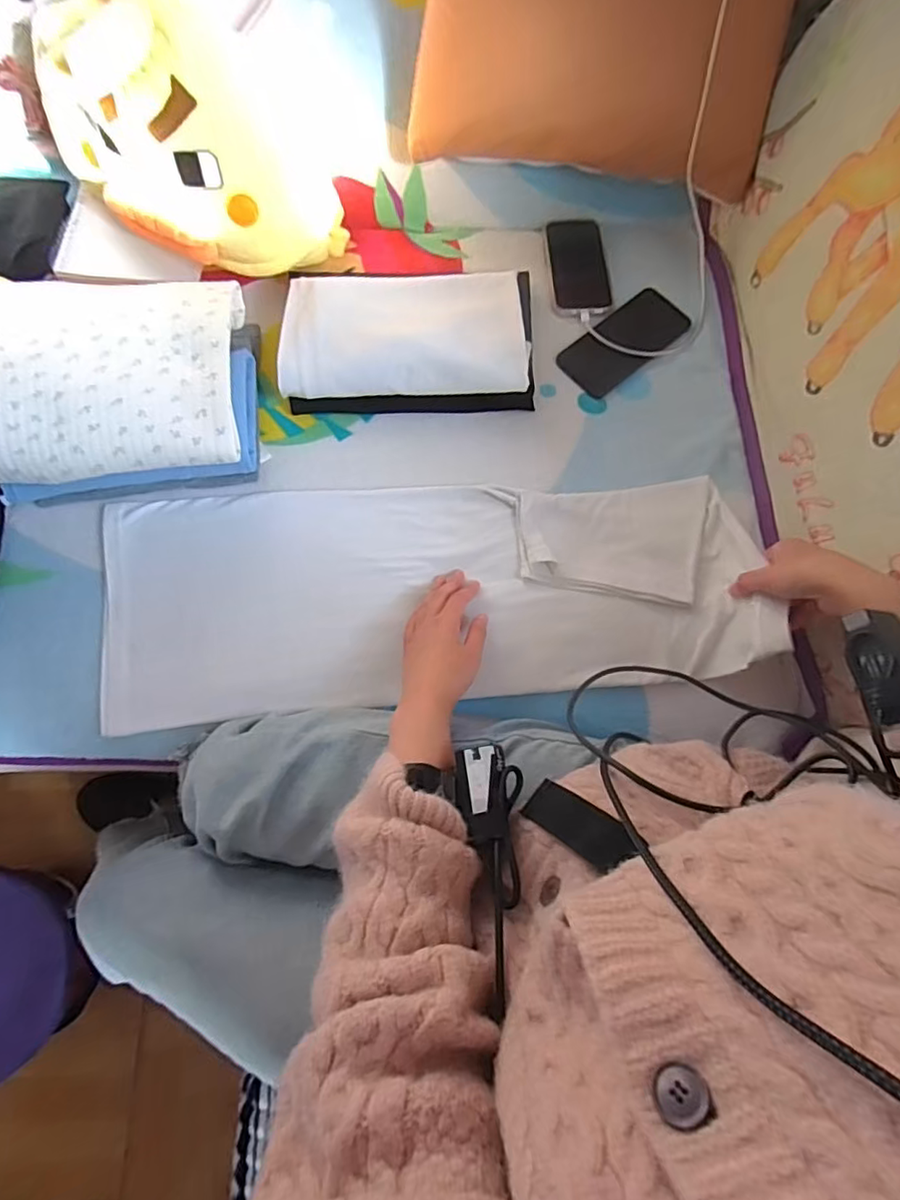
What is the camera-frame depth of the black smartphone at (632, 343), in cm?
69.2
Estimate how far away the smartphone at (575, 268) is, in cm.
71.6
